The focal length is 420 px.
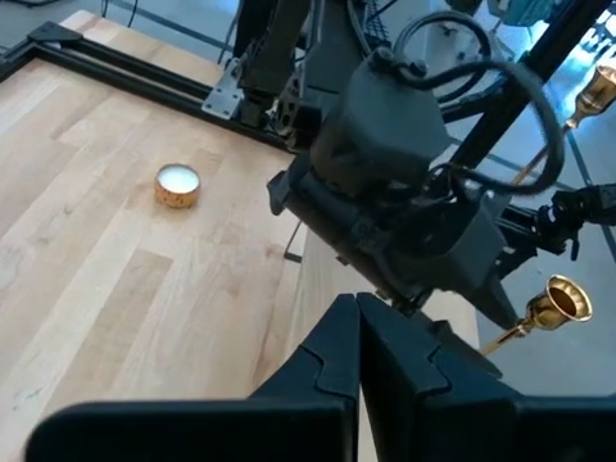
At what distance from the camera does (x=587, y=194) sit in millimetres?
714

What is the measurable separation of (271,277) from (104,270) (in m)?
0.209

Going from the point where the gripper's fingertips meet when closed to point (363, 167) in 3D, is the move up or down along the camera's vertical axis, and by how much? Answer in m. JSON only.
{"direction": "up", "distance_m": 0.056}

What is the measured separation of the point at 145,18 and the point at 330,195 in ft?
8.902

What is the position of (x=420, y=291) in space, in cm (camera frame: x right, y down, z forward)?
(7.8, 4.2, 28.8)

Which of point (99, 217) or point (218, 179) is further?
point (218, 179)

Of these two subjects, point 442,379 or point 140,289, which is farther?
point 140,289

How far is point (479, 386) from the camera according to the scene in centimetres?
6.0

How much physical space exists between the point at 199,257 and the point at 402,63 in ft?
1.299

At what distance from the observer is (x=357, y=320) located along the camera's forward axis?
0.288 ft

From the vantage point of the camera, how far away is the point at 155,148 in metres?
0.651

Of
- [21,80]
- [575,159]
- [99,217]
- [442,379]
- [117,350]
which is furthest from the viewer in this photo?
[575,159]

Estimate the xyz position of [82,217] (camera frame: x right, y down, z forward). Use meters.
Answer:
(-0.291, -0.017, 0.537)

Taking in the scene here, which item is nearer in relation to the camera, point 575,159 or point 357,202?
point 357,202

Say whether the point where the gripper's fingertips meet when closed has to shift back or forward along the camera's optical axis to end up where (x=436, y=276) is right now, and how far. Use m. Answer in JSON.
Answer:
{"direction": "forward", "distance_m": 0.151}

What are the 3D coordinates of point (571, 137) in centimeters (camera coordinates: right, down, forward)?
(199.4, -70.4, 310.3)

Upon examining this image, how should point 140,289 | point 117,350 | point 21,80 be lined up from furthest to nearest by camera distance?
point 21,80 > point 140,289 > point 117,350

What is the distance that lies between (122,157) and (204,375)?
0.352 m

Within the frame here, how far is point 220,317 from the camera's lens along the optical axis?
1.681ft

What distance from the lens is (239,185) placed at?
660 millimetres

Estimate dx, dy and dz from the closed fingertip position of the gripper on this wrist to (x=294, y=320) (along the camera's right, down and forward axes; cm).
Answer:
(-2.4, 6.2, 27.2)

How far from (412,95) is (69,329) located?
1.391 ft

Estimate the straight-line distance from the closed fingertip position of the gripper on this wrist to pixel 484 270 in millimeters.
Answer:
177

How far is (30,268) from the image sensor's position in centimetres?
47.6

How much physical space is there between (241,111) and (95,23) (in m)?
0.347

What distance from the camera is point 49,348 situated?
16.99 inches

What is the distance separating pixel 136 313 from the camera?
483 millimetres
